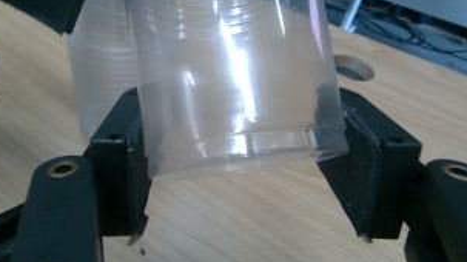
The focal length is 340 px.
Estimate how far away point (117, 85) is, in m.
0.20
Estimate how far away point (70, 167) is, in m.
0.07
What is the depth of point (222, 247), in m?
0.20
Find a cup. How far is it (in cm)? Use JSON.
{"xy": [238, 87], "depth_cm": 7.0}
